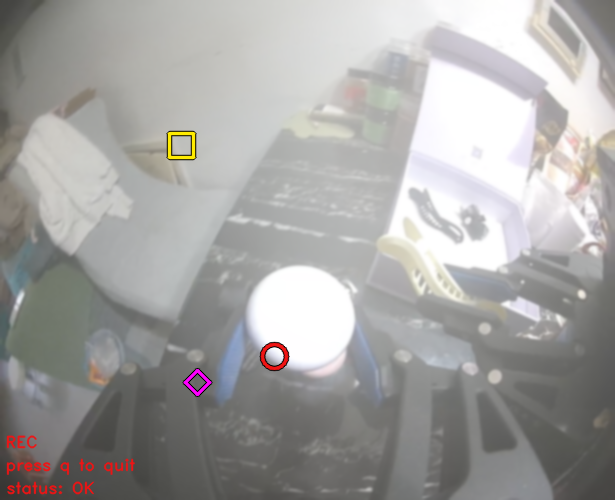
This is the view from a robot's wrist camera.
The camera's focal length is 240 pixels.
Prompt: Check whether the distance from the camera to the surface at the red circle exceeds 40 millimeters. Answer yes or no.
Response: yes

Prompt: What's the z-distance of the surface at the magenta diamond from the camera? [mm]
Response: 65

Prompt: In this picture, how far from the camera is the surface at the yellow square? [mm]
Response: 715

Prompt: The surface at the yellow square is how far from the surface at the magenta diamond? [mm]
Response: 859

